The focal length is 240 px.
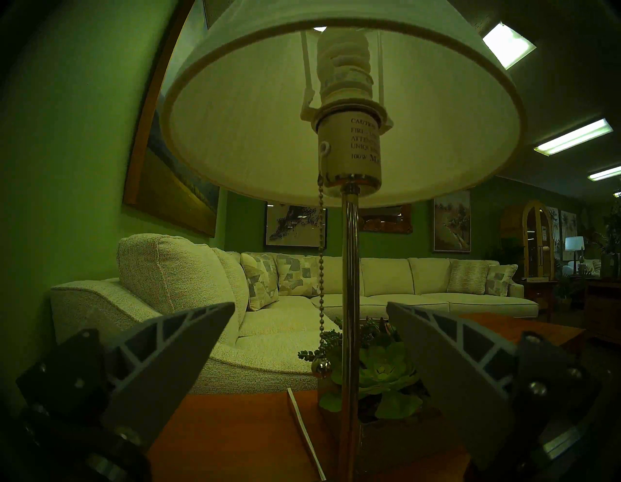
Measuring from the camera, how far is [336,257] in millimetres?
2659

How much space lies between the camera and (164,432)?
295mm

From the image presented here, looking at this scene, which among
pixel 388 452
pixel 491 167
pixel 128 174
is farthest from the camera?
pixel 128 174

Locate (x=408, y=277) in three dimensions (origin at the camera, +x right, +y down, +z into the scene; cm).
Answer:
(118.0, 45.3, 276.1)

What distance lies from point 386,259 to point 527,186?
346.9 cm

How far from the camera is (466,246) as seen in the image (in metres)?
3.326

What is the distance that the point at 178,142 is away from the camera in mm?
142

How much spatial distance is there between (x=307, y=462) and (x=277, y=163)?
0.378m

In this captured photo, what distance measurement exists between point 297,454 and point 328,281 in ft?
7.480

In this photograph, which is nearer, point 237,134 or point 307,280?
point 237,134

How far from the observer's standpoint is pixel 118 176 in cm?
71.2

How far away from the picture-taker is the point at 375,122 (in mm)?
161

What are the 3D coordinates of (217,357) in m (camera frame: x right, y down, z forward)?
(-0.196, 0.251, 0.476)

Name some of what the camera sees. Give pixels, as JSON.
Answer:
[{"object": "string", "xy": [321, 269]}, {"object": "white cord", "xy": [301, 424]}]

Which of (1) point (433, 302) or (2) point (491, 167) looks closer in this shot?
(2) point (491, 167)

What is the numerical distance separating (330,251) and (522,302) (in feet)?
6.945

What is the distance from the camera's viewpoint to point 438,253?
322.5 centimetres

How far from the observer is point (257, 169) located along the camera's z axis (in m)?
0.229
